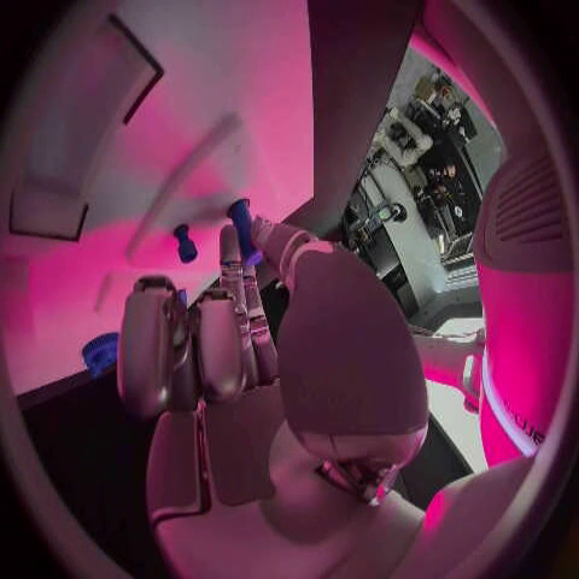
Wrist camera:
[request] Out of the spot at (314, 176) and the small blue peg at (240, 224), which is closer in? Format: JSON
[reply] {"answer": "small blue peg at (240, 224)"}
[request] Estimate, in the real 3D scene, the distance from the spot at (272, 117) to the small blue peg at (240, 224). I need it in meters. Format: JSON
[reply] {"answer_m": 0.067}
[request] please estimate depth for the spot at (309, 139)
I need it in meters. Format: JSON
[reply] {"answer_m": 0.117}
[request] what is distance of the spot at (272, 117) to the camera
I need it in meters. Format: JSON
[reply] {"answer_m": 0.080}
